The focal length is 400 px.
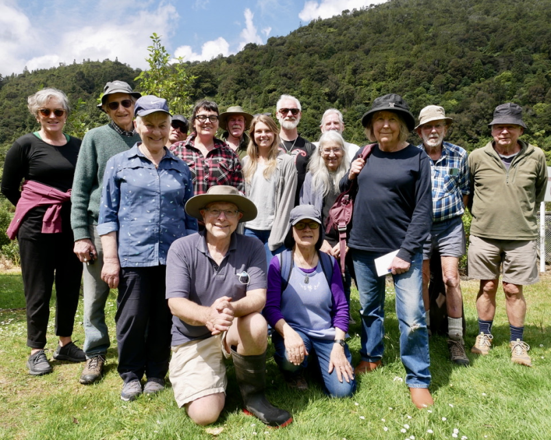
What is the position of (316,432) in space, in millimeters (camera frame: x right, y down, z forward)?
(298, 1553, 2893)

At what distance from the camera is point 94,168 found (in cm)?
367

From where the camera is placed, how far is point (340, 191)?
13.3 ft

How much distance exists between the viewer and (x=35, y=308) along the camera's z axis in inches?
154

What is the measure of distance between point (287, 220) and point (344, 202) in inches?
29.0

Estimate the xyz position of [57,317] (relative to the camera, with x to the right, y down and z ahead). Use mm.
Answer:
(-2270, 1012, 4113)

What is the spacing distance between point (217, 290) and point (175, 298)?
0.34 metres

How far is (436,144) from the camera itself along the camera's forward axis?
14.3ft

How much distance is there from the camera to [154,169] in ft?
11.1

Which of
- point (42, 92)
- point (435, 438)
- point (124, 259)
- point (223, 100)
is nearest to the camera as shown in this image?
point (435, 438)

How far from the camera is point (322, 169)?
14.5 ft

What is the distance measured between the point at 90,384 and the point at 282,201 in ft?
8.42

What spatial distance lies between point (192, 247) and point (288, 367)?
138cm

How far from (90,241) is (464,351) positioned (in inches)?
159

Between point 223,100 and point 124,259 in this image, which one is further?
point 223,100

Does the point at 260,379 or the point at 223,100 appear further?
the point at 223,100

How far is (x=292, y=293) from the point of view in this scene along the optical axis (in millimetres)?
3617

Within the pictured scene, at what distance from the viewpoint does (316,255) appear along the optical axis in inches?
149

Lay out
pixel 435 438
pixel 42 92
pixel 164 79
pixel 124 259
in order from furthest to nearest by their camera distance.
pixel 164 79 > pixel 42 92 > pixel 124 259 > pixel 435 438

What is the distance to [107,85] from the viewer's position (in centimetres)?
388

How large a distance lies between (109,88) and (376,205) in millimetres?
2731

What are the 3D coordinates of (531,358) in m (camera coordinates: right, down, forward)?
(2.76, 1.49, 4.26)
